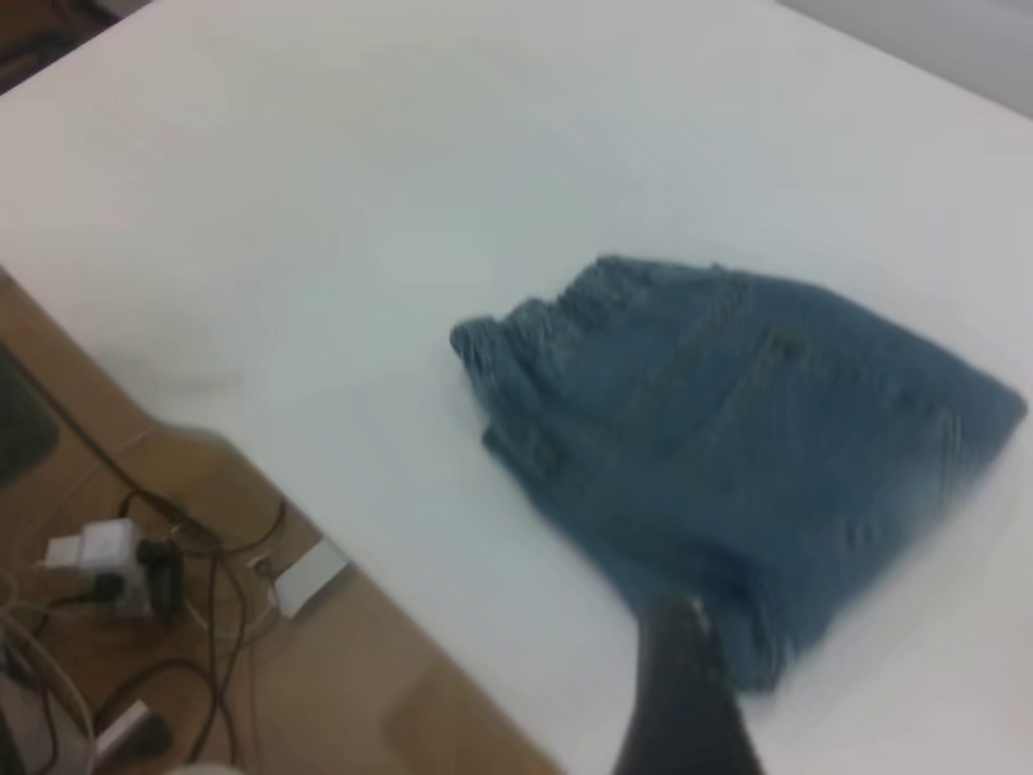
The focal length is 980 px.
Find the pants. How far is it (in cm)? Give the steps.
Pixel: (761, 438)
Edges: (589, 265), (889, 563)
Span in pixels = sqrt((889 - 589)**2 + (563 - 265)**2) = 423 px
True span ~ 25.2 cm
Distance from the camera = focal length * true span / span in pixels = 980 * 25.2 / 423 = 58.4 cm
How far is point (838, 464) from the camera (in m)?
0.542
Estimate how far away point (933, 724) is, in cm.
51.0
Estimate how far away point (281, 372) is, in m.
0.680
